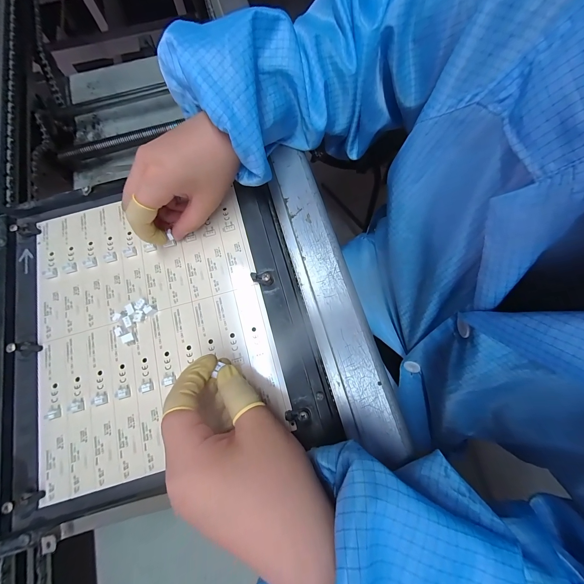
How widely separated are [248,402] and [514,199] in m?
0.211

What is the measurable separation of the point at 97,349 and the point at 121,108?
1.424ft

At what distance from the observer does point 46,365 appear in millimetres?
235

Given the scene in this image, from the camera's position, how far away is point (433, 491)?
0.171 m

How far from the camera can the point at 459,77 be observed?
0.633ft

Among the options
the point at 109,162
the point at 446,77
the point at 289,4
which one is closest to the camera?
the point at 446,77

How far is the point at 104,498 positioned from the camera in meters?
0.207

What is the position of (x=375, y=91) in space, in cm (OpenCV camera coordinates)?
(8.2, -19.8, 25.8)

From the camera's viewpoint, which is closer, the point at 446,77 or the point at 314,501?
the point at 314,501

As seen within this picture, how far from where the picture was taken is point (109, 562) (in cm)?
29.4

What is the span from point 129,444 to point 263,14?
34.3 centimetres

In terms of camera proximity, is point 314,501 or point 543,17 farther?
point 543,17

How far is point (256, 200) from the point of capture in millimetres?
274

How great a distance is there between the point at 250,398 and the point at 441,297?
20.7 centimetres

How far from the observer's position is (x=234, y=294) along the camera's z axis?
25.2cm

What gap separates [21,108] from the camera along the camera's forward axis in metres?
0.324

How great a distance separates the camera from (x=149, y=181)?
19.6 centimetres

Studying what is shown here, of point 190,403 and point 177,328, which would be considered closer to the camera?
point 190,403

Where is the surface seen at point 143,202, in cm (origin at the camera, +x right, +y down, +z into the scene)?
(-11.6, -7.0, 20.3)

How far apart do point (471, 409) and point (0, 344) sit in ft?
1.485

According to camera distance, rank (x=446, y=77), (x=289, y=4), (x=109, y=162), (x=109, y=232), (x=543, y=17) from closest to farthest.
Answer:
1. (x=543, y=17)
2. (x=446, y=77)
3. (x=109, y=232)
4. (x=109, y=162)
5. (x=289, y=4)

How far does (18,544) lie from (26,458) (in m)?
0.056

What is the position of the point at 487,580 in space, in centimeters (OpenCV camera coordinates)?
(8.5, 12.6, 12.1)
